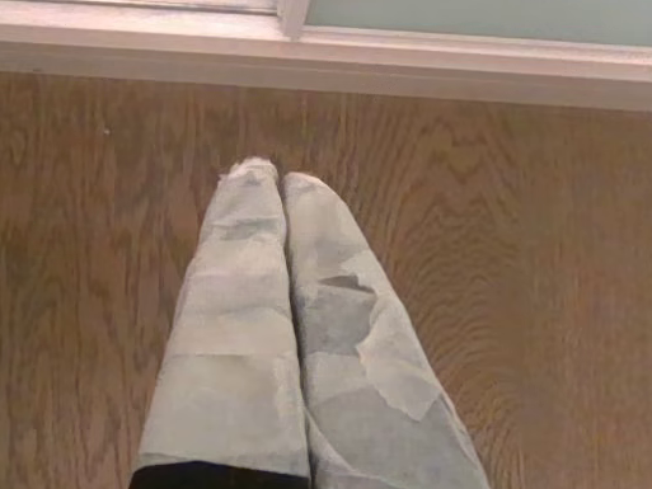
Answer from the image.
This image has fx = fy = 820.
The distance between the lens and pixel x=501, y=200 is 72.6 cm.
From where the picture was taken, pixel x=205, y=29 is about 62.9 cm away.
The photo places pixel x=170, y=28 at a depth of 62.3 cm.
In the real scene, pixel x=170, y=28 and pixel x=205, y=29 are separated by 2.7 cm, point to point.
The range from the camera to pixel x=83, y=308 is 64.0 cm.
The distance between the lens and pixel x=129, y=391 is 63.4 cm.
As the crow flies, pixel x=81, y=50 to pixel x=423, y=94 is 29.5 cm.
